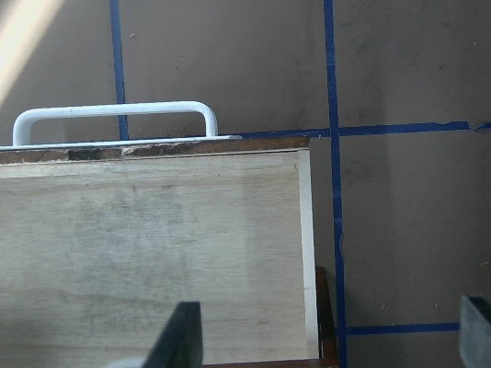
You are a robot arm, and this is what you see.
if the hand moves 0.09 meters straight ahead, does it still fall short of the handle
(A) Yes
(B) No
A

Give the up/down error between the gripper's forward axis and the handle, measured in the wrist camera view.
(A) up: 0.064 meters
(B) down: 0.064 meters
A

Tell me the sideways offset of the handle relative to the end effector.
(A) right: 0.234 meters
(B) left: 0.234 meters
B

